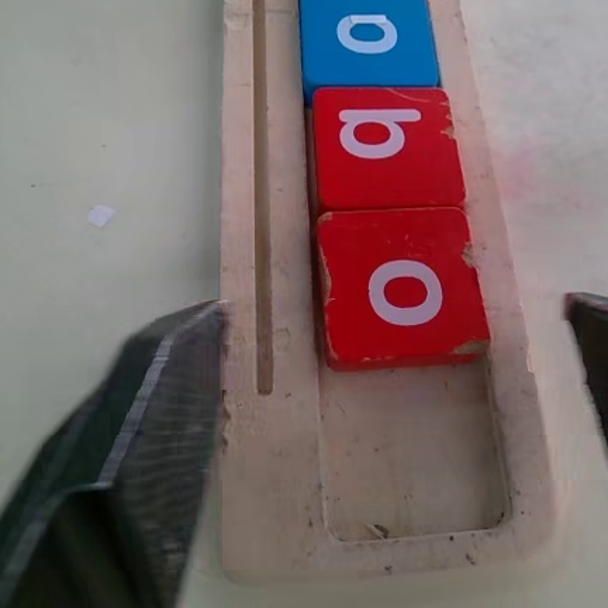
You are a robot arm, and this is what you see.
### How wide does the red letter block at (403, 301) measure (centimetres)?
3.0 centimetres

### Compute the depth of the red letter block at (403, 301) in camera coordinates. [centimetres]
10.4 centimetres

